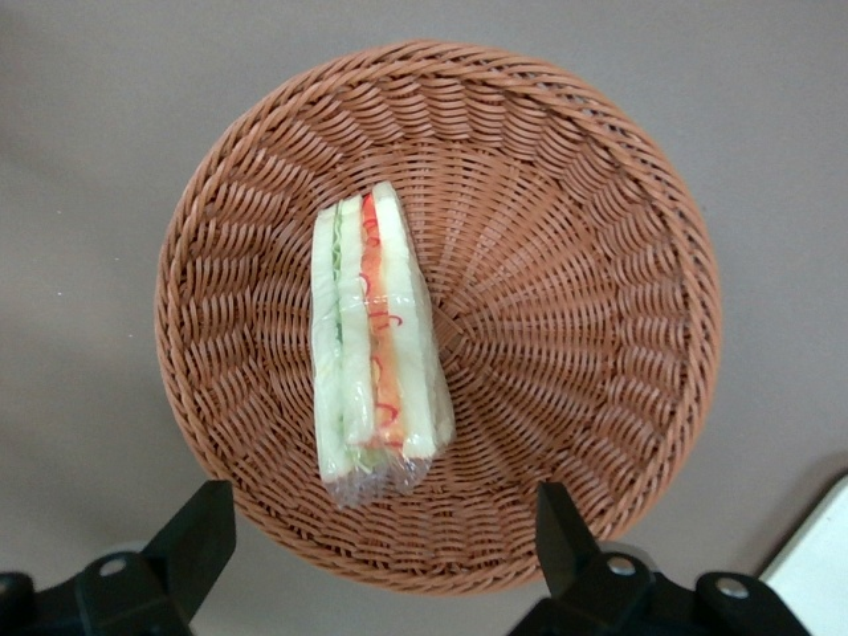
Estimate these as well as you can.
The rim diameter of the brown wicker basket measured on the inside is 0.273 meters.
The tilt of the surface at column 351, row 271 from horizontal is 47°.
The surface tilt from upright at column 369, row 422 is 52°.
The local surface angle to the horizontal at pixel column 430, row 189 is 6°.
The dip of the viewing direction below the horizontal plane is 78°.
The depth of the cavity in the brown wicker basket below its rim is 0.045 meters.
